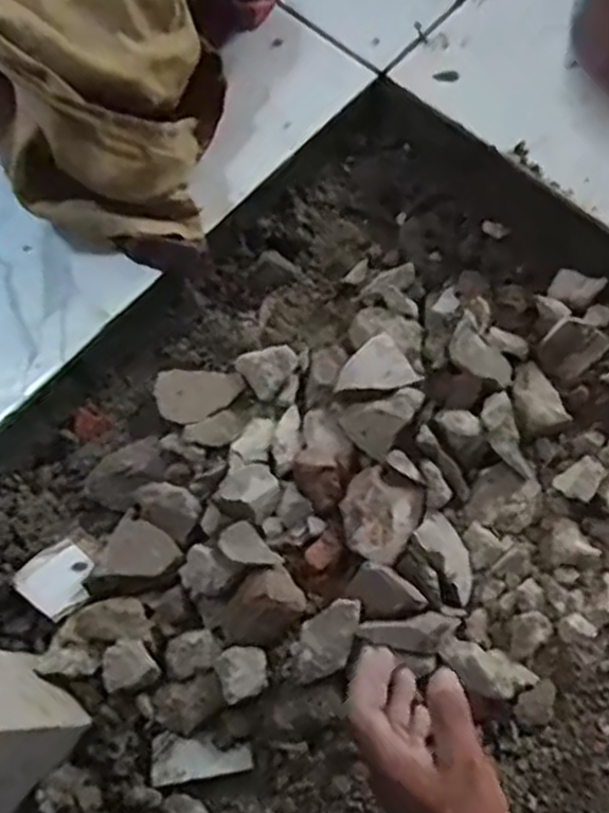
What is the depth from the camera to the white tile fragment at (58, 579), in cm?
59.7
